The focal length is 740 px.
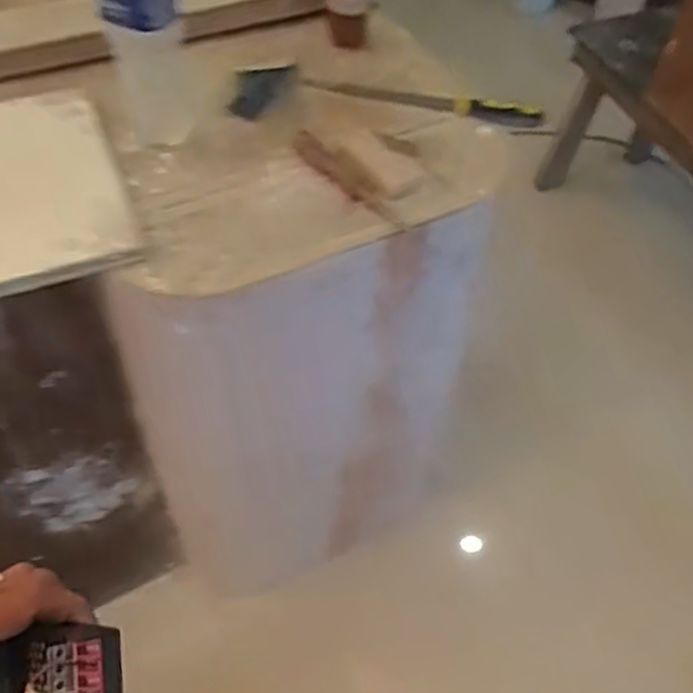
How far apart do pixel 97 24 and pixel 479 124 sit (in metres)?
0.479

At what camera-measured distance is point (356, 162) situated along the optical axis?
2.801ft

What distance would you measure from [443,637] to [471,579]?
121 mm

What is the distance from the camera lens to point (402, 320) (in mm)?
983

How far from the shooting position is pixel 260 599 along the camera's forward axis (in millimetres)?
1429

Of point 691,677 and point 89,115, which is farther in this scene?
point 691,677

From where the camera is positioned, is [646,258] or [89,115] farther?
[646,258]

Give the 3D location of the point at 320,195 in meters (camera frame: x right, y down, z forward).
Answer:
(-0.029, -0.168, 0.830)

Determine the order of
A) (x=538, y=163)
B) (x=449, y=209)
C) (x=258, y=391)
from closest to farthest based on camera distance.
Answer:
(x=449, y=209) < (x=258, y=391) < (x=538, y=163)

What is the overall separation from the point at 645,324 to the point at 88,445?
149.3cm

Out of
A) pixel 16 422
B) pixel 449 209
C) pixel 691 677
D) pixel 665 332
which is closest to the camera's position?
pixel 449 209

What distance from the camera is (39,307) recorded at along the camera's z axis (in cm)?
77.2

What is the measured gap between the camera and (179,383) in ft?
3.420

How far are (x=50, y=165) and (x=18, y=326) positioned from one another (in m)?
0.178

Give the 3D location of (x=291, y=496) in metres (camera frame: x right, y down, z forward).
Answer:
(-0.097, 0.262, 1.290)

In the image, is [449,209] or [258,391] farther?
[258,391]

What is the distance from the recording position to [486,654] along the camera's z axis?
4.506 feet

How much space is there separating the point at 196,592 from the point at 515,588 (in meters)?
0.619

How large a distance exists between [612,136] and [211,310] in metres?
1.811

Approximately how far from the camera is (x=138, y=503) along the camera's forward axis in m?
1.192

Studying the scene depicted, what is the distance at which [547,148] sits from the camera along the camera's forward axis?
2.183m

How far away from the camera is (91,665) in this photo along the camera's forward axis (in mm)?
400

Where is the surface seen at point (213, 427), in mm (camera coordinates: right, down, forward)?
(-206, 126, 1144)
